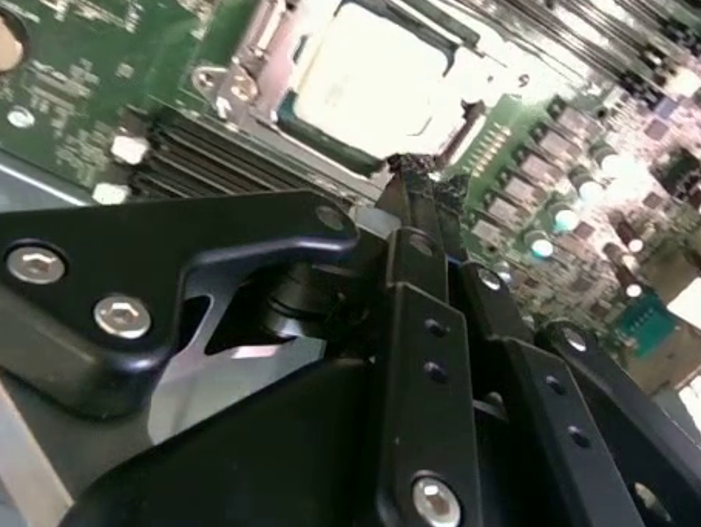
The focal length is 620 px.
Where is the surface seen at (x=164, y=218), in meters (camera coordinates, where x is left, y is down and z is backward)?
(0.027, -0.007, -0.092)

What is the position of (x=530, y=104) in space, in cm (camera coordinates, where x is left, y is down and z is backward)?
(-6.3, -5.6, -21.2)

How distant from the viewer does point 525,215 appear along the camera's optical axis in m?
0.23

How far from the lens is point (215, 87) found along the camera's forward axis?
0.21 meters

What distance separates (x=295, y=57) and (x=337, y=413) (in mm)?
149

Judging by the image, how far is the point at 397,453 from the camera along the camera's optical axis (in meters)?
0.07

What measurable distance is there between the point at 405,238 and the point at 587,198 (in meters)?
0.13

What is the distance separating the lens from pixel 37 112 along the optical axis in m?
0.22

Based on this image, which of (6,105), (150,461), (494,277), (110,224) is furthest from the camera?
(6,105)

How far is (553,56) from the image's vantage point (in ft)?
0.66

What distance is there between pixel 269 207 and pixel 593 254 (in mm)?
179

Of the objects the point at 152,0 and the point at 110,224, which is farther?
the point at 152,0

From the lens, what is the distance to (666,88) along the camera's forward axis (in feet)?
0.63

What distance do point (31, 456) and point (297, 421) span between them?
2.9 centimetres

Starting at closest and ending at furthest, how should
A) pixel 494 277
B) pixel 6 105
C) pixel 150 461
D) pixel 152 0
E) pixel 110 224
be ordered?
pixel 150 461
pixel 110 224
pixel 494 277
pixel 152 0
pixel 6 105

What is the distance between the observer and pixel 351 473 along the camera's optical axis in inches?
2.79

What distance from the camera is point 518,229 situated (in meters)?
0.24

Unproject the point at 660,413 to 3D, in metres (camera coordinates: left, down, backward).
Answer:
(-0.054, 0.026, -0.105)

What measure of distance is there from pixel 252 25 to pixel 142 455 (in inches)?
6.45

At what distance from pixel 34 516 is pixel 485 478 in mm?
53

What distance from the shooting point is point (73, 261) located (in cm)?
7.6

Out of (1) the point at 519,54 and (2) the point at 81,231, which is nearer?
(2) the point at 81,231

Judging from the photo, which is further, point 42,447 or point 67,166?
point 67,166
